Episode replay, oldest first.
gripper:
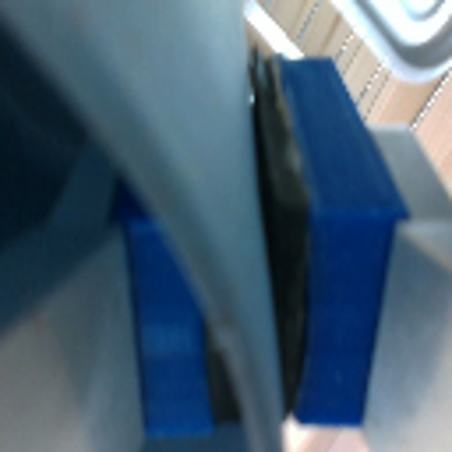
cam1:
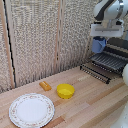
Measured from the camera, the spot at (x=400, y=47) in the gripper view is 13 in away.
